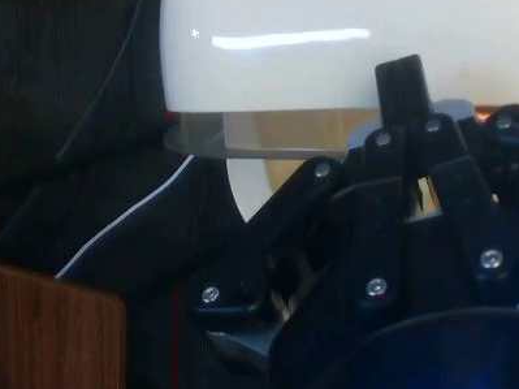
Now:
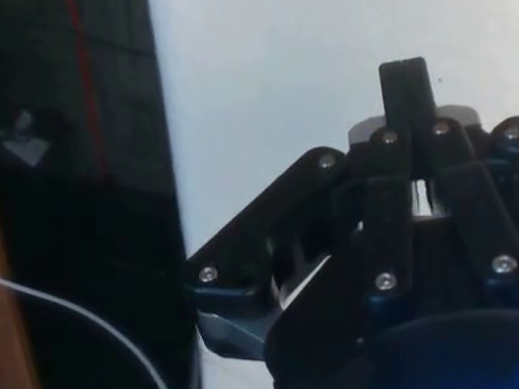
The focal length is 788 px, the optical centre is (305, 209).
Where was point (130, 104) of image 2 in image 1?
[211, 378]
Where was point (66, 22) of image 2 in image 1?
[169, 302]
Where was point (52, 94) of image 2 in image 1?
[143, 362]
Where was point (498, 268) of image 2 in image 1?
moved
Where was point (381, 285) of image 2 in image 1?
moved
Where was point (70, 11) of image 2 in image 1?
[175, 293]
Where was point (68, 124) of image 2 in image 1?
out of view
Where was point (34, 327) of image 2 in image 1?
out of view
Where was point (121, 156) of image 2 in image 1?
out of view
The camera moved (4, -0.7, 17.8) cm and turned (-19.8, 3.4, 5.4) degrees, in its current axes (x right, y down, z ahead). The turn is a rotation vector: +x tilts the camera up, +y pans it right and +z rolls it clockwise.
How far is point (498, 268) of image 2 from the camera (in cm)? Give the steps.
In image 1: it moved, so can't triangulate
Depth by eye ≈ 13.9 cm
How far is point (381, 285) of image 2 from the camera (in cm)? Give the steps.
In image 1: it moved, so can't triangulate
Depth by eye ≈ 13.9 cm
